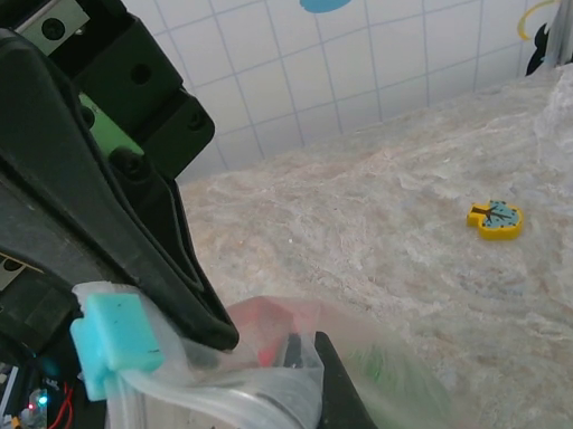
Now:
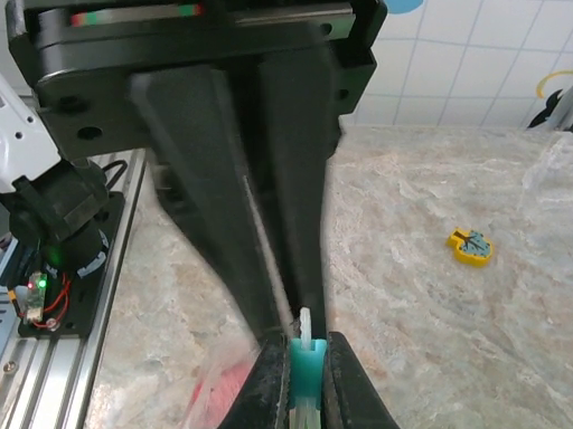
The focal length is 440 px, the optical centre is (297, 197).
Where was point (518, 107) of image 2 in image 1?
[507, 58]
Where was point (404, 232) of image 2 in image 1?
[417, 227]
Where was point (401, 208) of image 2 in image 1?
[407, 202]
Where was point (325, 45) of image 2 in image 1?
moved
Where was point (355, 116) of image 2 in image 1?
[339, 127]
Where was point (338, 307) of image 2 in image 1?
[363, 334]
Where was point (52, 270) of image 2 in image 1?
[52, 383]
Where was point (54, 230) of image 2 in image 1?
[20, 340]
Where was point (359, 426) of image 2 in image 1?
on the gripper
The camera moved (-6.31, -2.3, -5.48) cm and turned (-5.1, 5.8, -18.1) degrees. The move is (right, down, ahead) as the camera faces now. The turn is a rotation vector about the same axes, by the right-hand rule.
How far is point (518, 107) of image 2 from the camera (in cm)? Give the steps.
Match in image 1: (507, 58)
Lens distortion: small
With the camera's turn undone = (507, 58) rotated by (5.1, -5.8, 18.1) degrees = (497, 87)
Disparity in x = 497 - 518 = -21 px
Pixels from centre = 497 - 297 = 200 px
Depth = (focal length × move right - pixels from centre × move ahead) / disparity = (440 × (-6.31) - 200 × (-5.48)) / (-21) = (-2776.4 - (-1096)) / (-21) = -1680.4 / (-21) = 80.0 cm
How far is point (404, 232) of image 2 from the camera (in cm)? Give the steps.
Match in image 1: (417, 227)
Lens distortion: small
With the camera's turn undone = (417, 227) rotated by (5.1, -5.8, 18.1) degrees = (362, 216)
Disparity in x = 362 - 404 = -42 px
Pixels from centre = 362 - 297 = 65 px
Depth = (focal length × move right - pixels from centre × move ahead) / disparity = (440 × (-6.31) - 65 × (-5.48)) / (-42) = (-2776.4 - (-356.2)) / (-42) = -2420.2 / (-42) = 57.6 cm
